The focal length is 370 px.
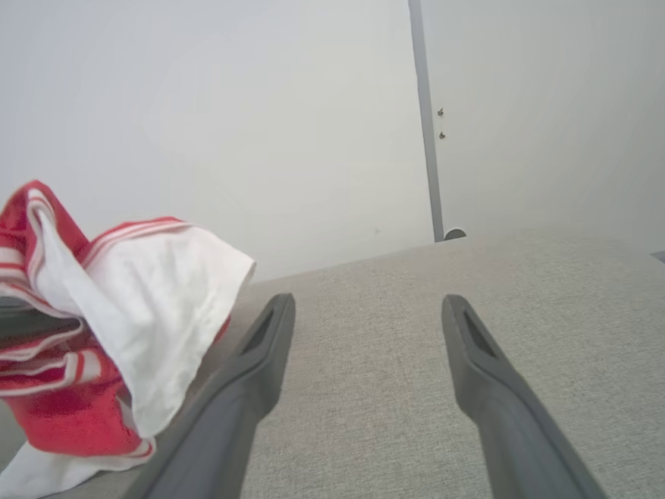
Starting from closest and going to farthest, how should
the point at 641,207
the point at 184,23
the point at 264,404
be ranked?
the point at 264,404, the point at 184,23, the point at 641,207

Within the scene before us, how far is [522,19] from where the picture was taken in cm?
57.1

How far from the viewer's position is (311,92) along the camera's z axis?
564mm

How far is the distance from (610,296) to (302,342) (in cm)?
26.2

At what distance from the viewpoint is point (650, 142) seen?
64.4cm

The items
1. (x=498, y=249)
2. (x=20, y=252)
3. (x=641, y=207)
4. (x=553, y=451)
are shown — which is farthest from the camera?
(x=641, y=207)

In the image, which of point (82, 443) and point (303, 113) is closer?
point (82, 443)

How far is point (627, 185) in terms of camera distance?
0.677 m

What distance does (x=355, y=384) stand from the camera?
10.21 inches

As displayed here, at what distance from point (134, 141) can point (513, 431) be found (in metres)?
0.639

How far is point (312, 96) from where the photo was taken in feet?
1.858

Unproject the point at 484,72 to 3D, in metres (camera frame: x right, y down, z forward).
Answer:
(0.247, -0.290, 0.602)

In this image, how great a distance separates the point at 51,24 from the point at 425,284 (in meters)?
0.589

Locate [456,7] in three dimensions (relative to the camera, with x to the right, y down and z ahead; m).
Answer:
(0.189, -0.367, 0.565)

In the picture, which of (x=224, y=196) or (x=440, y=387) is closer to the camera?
(x=440, y=387)

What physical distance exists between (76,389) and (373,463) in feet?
0.541

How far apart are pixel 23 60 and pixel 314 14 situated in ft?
1.308

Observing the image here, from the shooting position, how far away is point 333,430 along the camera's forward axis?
230mm

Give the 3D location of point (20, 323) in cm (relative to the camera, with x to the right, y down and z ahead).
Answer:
(-16.4, 3.9, 20.4)

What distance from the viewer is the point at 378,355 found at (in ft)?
0.919

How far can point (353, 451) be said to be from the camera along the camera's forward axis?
0.701 feet

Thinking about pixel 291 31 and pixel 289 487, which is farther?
pixel 291 31

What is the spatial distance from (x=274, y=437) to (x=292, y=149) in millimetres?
453
